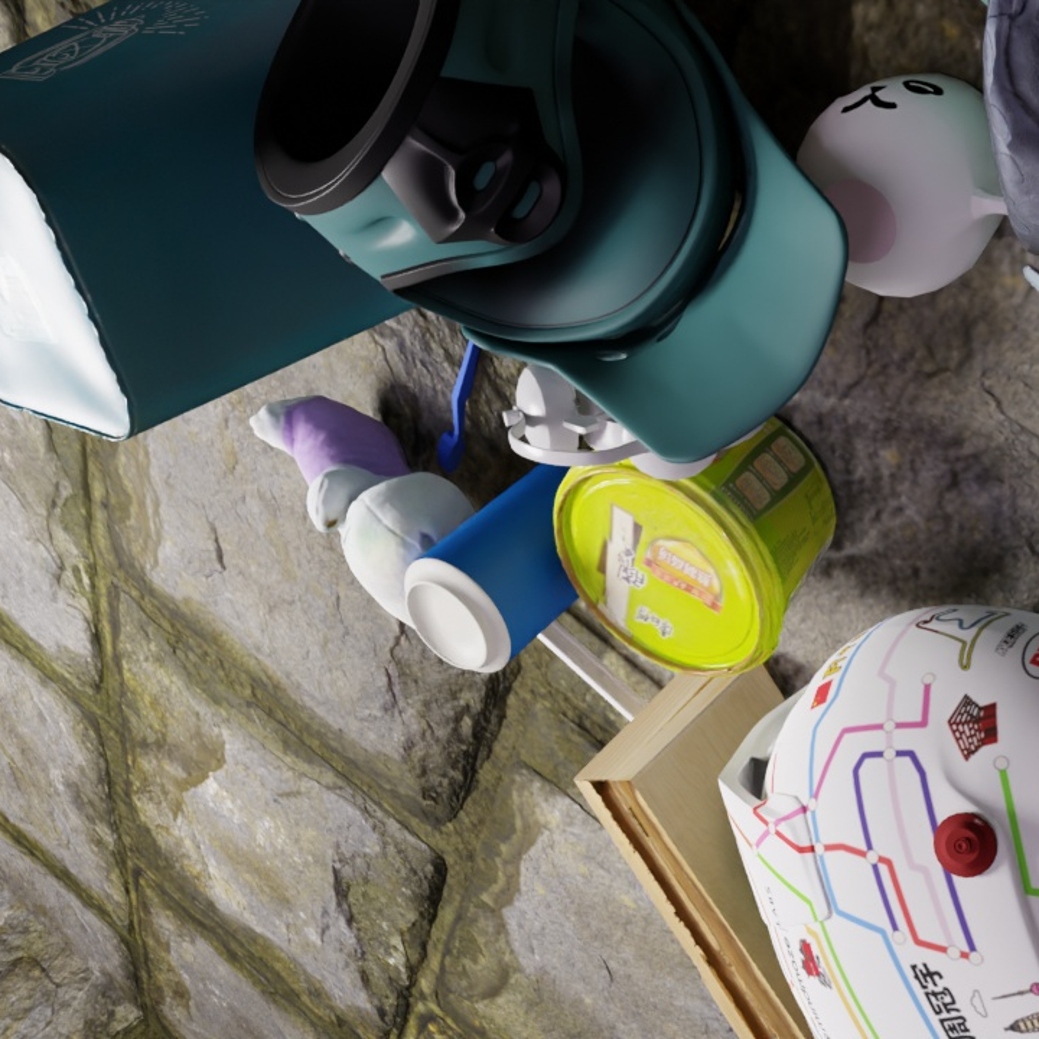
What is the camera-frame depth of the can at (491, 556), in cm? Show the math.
Edge pixels: (406, 599), (565, 471)
Actual size across the view ≈ 12.3 cm
Apparent size = √((565 - 406)² + (599 - 471)²) = 204 px
Focal length ≈ 1320 px
Distance from the camera = focal length · actual size / apparent size = 1320 · 12.3 / 204 = 79.6 cm
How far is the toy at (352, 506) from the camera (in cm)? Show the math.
Edge pixels: (263, 407), (412, 625)
Actual size across the view ≈ 17.5 cm
Apparent size = √((412 - 263)² + (625 - 407)²) = 264 px
Distance from the camera = focal length · actual size / apparent size = 1320 · 17.5 / 264 = 87.5 cm
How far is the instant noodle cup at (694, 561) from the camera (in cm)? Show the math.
Edge pixels: (552, 523), (836, 523)
Actual size across the view ≈ 15.7 cm
Apparent size = 836 - 552 = 284 px
Distance from the camera = focal length · actual size / apparent size = 1320 · 15.7 / 284 = 73.0 cm
